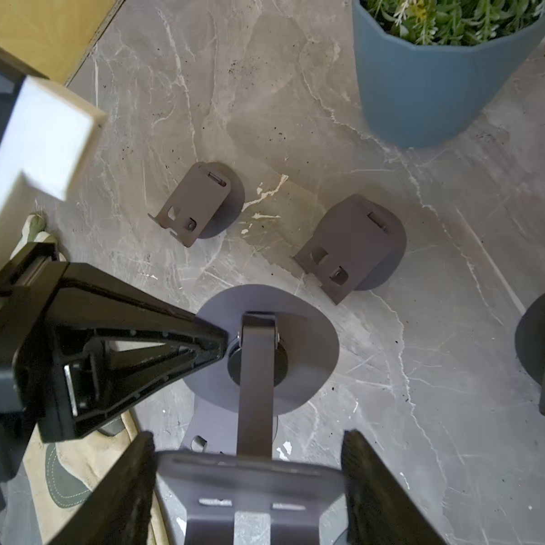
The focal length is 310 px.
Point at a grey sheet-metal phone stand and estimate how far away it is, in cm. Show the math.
Position in the image: (351, 254)
Edges: (320, 280), (391, 213)
Size in pixels = √((391 − 320)² + (280 − 213)²) = 98 px
Physical size ≈ 8.9 cm
Depth = focal length × physical size / size in pixels = 310 × 8.9 / 98 = 28.2 cm
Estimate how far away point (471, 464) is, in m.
0.240
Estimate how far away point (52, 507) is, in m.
0.317
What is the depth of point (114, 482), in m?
0.067
